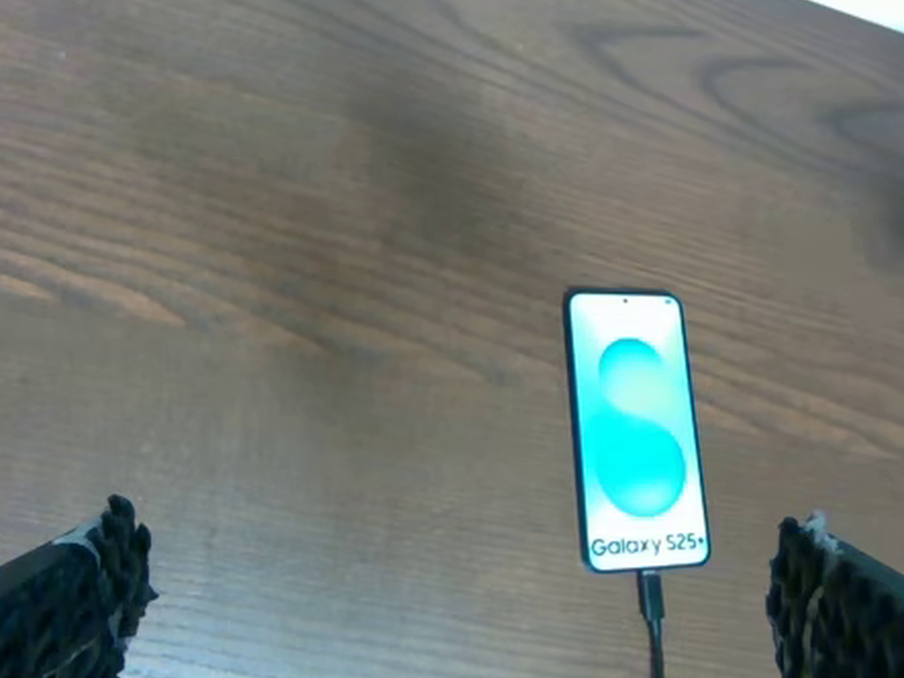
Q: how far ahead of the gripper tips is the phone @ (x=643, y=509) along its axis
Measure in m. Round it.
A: 0.22 metres ahead.
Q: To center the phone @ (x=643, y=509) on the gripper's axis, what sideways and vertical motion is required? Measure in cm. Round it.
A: Move the gripper 10 centimetres right and 18 centimetres down.
